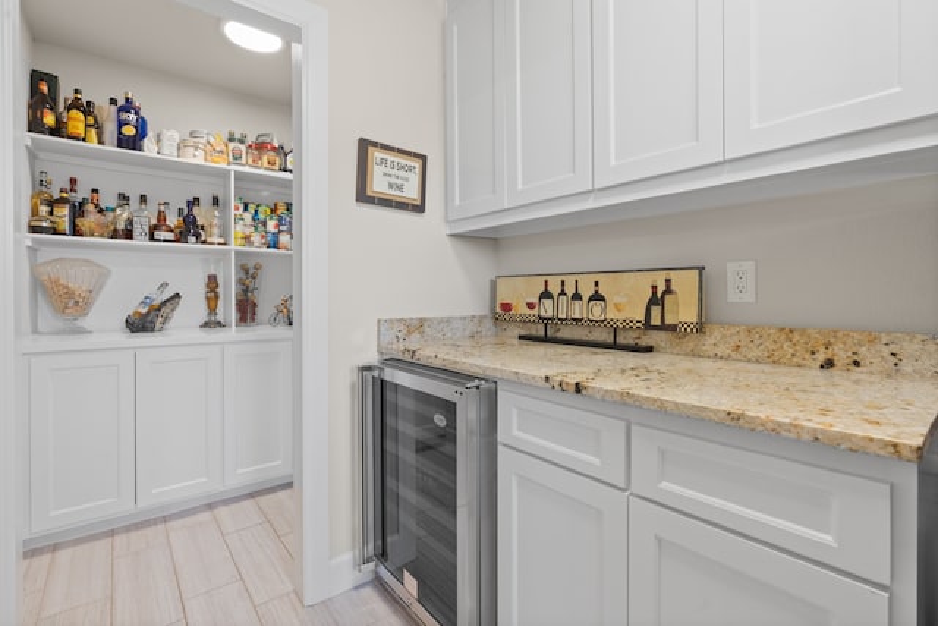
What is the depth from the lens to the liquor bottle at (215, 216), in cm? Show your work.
Edges: (212, 194), (217, 244)
Physical size parallel to the image plane: about 29.2 cm
Apparent size = sqrt((217 - 212)^2 + (244 - 194)^2) = 50 px
Focal length: about 440 px
Depth = focal length * physical size / apparent size = 440 * 29.2 / 50 = 257.0 cm
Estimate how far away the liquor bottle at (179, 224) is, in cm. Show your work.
Edges: (179, 207), (179, 242)
Physical size parallel to the image plane: about 19.7 cm
Apparent size = 242 - 207 = 35 px
Depth = focal length * physical size / apparent size = 440 * 19.7 / 35 = 247.7 cm
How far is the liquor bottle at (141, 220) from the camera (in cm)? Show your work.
Edges: (141, 193), (141, 241)
Physical size parallel to the image plane: about 25.3 cm
Apparent size = 241 - 193 = 48 px
Depth = focal length * physical size / apparent size = 440 * 25.3 / 48 = 231.9 cm
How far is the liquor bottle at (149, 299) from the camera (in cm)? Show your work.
Edges: (130, 314), (169, 284)
Physical size parallel to the image plane: about 26.9 cm
Apparent size = sqrt((169 - 130)^2 + (314 - 284)^2) = 49 px
Depth = focal length * physical size / apparent size = 440 * 26.9 / 49 = 241.6 cm
